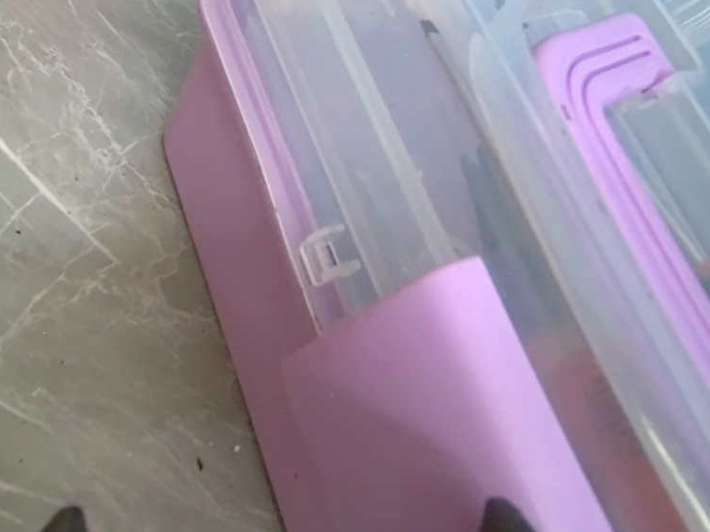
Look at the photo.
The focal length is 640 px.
Compute the depth of the lilac side latch at (432, 408) in camera coordinates. Answer in a sentence. From where the picture was taken, the lilac side latch at (432, 408) is about 11.3 cm away.
What's the range from the camera to pixel (480, 166)? Answer in a sentence. From where the picture was taken, pixel (480, 166) is about 12.9 cm away.
How far is pixel (46, 175) beyond pixel (426, 171) as seen from the camera? Answer in a sentence. The distance from the camera to pixel (46, 175) exceeds that to pixel (426, 171) by 5.9 cm.
Pixel (28, 442) vs pixel (623, 331), which is nearer the lens? Answer in a sentence. In the depth comparison of pixel (28, 442) and pixel (623, 331), the closer one is pixel (623, 331).
In this picture, how far from the camera is pixel (463, 523)? Answer in a sentence. In this image, the depth of pixel (463, 523) is roughly 11.0 cm.
